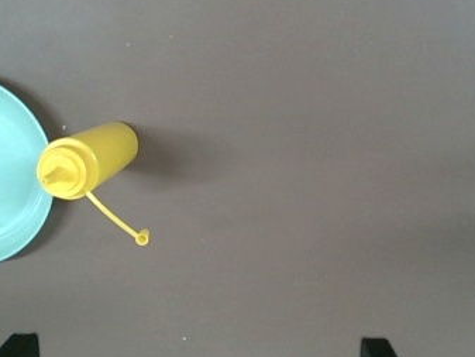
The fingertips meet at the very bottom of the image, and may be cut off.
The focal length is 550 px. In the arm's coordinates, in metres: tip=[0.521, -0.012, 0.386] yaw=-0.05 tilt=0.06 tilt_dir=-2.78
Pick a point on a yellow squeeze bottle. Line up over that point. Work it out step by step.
Yellow squeeze bottle: at (78, 162)
Where the gripper would land: (245, 157)
Error right in the image ≈ -0.118 m
Error up in the image ≈ 0.018 m
Image right, in the arm's axes = (cos(yaw), sin(yaw)) = (cos(-0.05), sin(-0.05)) = (0.999, -0.050)
Image up, in the arm's axes = (-sin(yaw), cos(yaw)) = (0.050, 0.999)
Move = error right × image right + error up × image up = -0.118 × (0.999, -0.050) + 0.018 × (0.050, 0.999) = (-0.117, 0.024) m
Goal = tip + move = (0.521, -0.012) + (-0.117, 0.024) = (0.404, 0.012) m
Length of the move = √((-0.117)² + 0.024²) = 0.119 m
Lined up before the move (within 0.02 m)? 0.119 ≥ 0.02, so no
